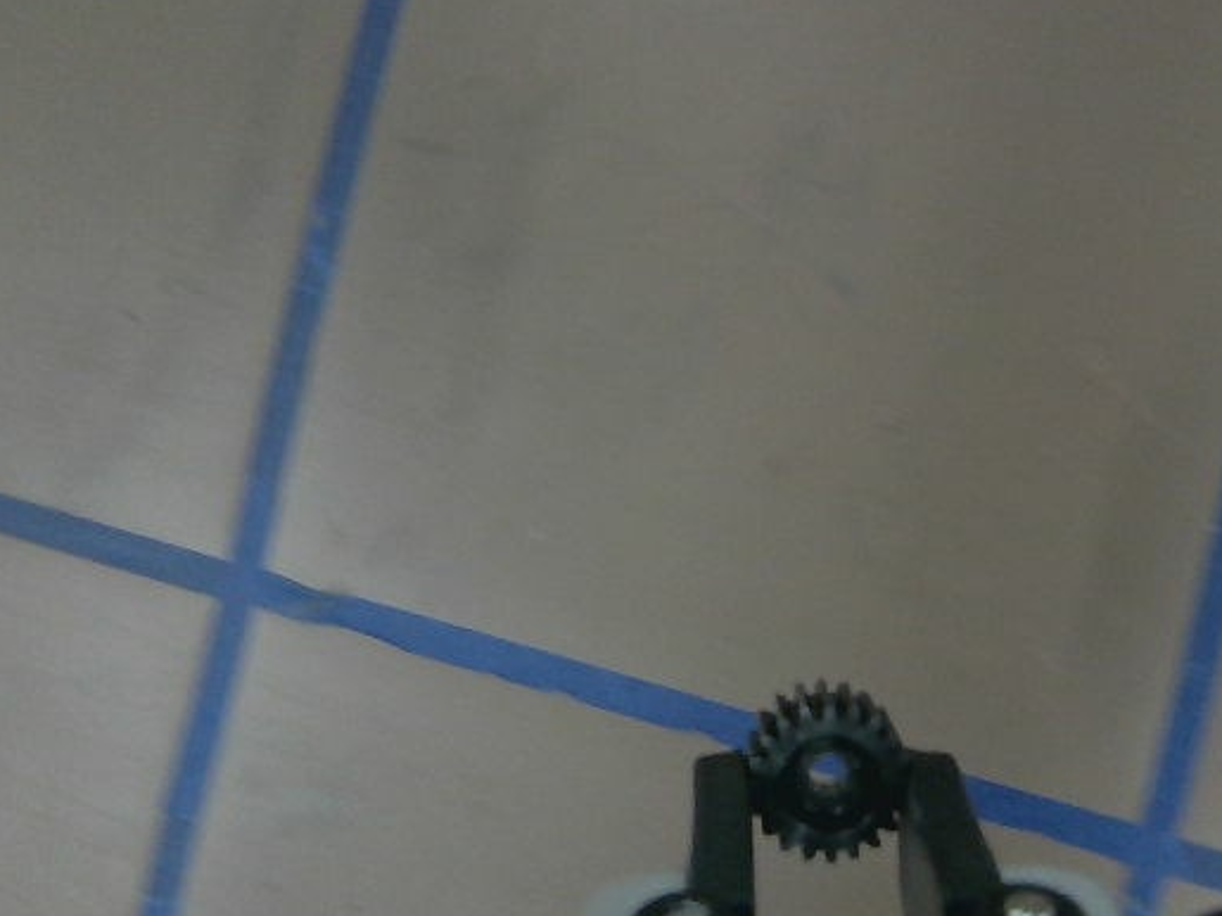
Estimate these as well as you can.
Prompt: Planning a pinch grasp on the small black toothed gear: how wide is it?
Response: 2.2cm.

